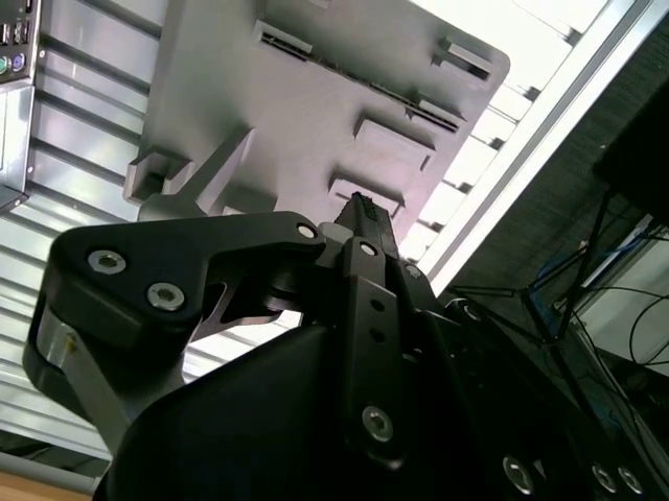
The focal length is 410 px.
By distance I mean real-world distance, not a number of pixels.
Pixel 525,301 and pixel 624,463 sit about 1.244 m from each other.
From where the picture was taken, pixel 187,307 is about 0.074 m away.
From the viewpoint of this photo, pixel 572,166 is 1.146 m away.
